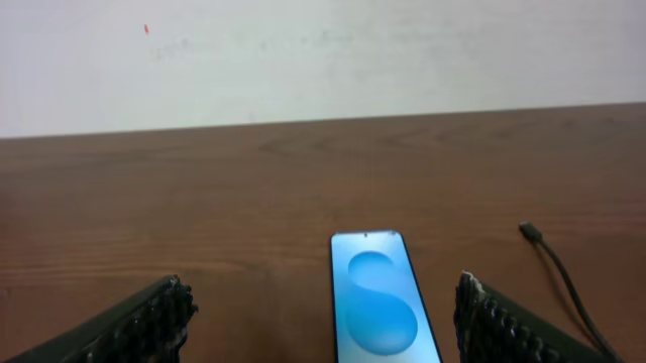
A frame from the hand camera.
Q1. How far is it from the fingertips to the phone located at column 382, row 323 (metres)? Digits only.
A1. 0.179

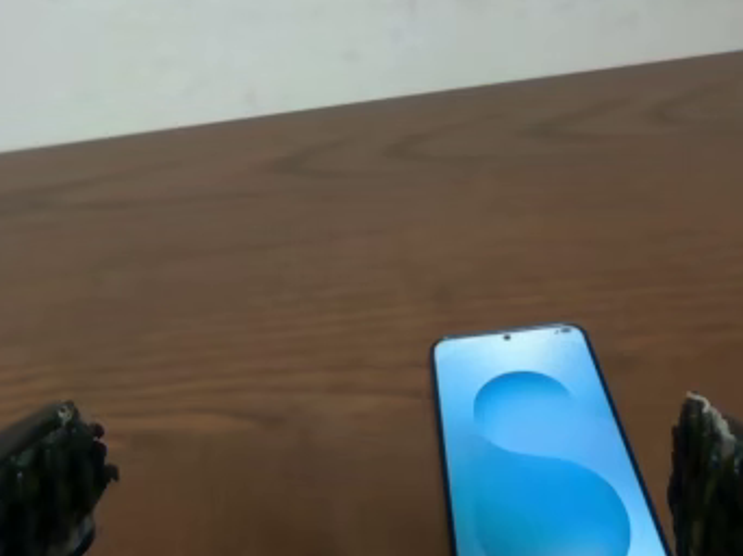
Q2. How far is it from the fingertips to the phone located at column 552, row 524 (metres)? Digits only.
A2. 0.187

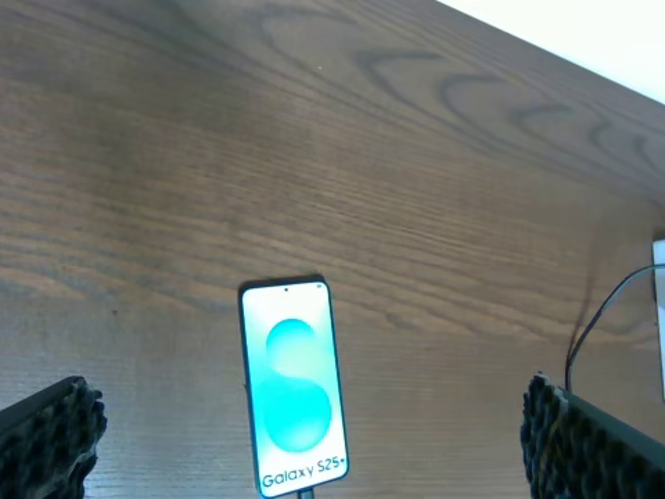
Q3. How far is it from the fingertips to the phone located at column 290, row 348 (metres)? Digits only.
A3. 0.260

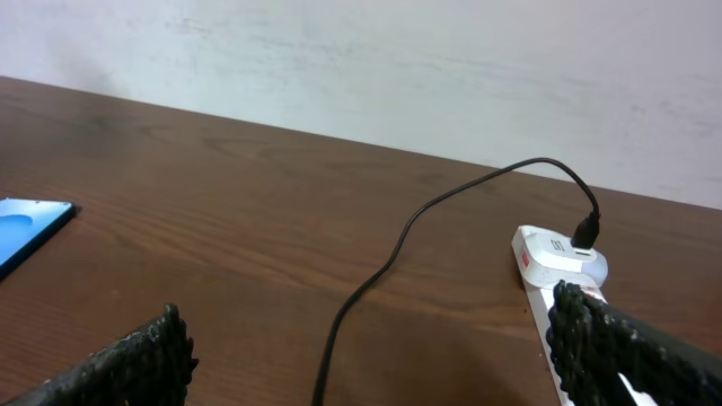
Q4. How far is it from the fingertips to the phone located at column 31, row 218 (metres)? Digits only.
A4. 0.408

